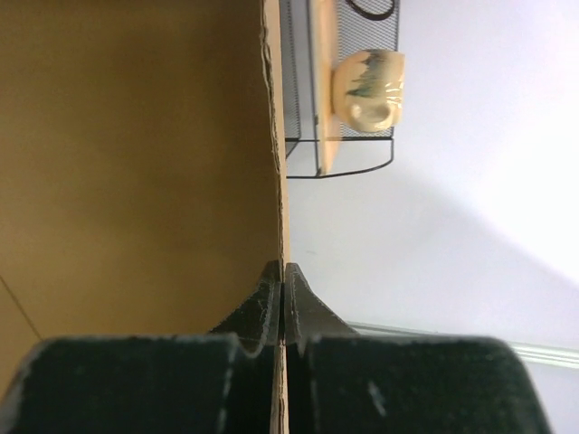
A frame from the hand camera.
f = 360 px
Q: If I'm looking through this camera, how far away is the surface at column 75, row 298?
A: 18.7 cm.
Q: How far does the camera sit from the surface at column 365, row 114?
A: 42.8 cm.
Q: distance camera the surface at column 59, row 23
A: 13.9 cm.
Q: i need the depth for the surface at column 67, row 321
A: 19.2 cm.
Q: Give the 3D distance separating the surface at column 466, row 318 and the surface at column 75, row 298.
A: 80.3 cm.
